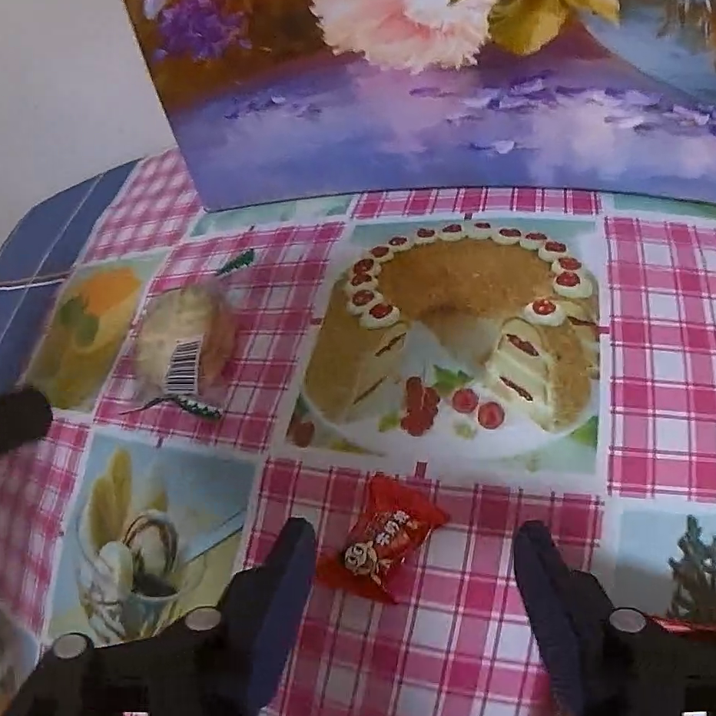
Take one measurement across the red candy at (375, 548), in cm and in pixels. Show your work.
Physical span ≈ 4.1 cm
Opposite edges: (347, 593), (414, 489)
Apparent span = √((414 - 347)² + (593 - 489)²) = 124 px
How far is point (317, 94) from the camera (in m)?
0.189
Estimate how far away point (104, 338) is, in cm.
24.5
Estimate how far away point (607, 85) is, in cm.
15.1
